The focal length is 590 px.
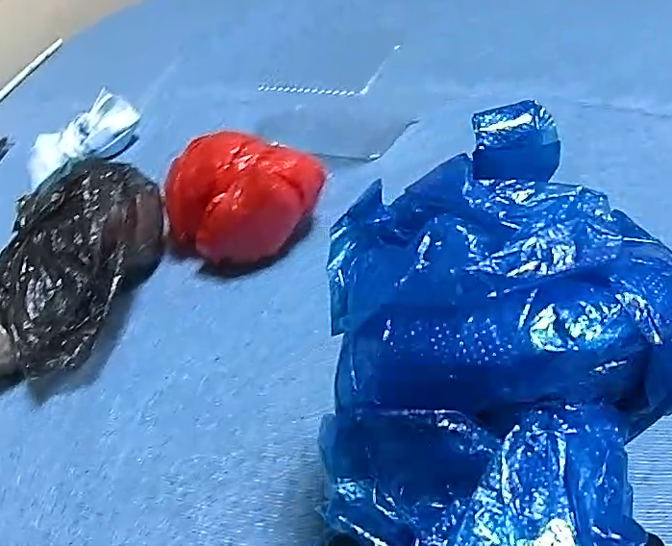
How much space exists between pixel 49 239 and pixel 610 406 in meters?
0.225

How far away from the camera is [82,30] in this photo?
664 millimetres

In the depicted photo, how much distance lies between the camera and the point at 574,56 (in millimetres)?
357

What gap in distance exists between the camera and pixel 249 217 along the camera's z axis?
0.241 meters

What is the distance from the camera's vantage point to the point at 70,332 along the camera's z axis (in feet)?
0.731

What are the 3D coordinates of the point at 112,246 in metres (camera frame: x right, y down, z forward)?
(-0.094, -0.012, 0.233)

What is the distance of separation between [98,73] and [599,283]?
536mm

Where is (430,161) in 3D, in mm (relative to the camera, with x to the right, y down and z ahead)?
(46, -57, 290)

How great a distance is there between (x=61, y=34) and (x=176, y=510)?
0.675 m

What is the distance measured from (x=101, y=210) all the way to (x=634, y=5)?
0.446 meters

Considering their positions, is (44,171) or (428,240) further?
(44,171)

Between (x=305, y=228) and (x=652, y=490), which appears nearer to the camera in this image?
(x=652, y=490)

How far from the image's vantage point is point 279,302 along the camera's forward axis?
0.241 metres

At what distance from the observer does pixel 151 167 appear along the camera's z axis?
34.6cm

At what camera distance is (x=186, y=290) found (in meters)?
0.259

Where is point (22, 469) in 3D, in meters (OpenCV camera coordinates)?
(-0.133, 0.074, 0.208)

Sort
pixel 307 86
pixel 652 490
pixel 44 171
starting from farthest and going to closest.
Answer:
pixel 307 86 → pixel 44 171 → pixel 652 490

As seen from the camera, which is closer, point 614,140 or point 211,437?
point 211,437

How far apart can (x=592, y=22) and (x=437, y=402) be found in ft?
1.388

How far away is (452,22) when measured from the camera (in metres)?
0.424

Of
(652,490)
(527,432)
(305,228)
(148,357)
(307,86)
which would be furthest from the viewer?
(307,86)

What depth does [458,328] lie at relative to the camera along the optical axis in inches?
3.33

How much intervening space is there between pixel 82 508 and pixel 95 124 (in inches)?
9.87
